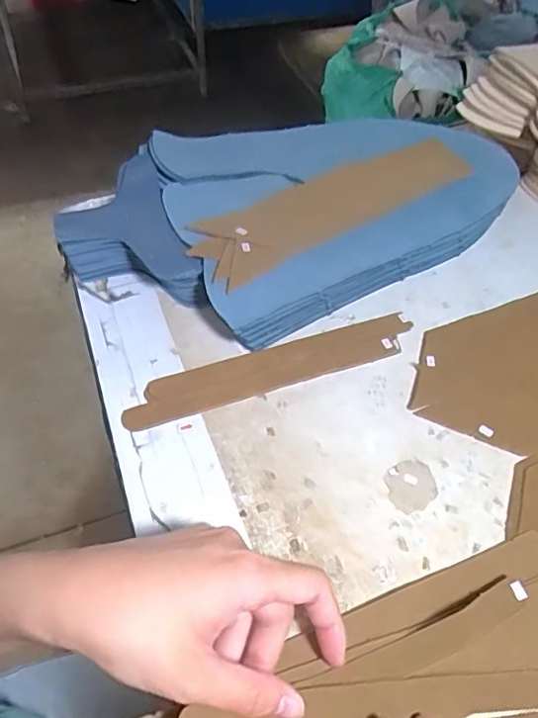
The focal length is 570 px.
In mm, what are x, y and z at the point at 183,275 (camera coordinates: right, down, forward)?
(-61, -60, 403)

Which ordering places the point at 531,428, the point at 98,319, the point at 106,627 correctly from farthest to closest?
the point at 98,319 > the point at 531,428 > the point at 106,627

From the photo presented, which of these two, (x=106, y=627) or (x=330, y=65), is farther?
(x=330, y=65)

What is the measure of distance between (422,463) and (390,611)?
0.093 metres

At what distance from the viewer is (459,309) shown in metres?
0.435

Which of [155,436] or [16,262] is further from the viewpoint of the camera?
[16,262]

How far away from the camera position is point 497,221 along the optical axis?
1.634 ft

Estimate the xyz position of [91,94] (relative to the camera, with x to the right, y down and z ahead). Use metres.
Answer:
(-0.692, -1.031, 2.207)

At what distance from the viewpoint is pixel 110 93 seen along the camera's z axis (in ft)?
7.283

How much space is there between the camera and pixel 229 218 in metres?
0.433

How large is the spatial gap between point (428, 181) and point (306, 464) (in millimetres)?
268

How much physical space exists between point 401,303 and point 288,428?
0.467ft

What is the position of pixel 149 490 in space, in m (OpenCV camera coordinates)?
(-0.071, 0.078, 0.336)

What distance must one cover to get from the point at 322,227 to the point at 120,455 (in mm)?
221

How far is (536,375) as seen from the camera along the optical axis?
0.395m

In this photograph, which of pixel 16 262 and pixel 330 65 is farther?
pixel 16 262

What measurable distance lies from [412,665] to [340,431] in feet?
0.453

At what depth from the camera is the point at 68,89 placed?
6.955ft

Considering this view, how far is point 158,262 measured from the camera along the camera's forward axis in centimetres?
40.1

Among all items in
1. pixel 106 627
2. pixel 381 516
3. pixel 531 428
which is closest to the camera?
pixel 106 627

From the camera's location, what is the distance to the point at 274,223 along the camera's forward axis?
1.400 ft

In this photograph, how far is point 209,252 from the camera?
0.413m

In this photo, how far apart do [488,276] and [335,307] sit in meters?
0.133
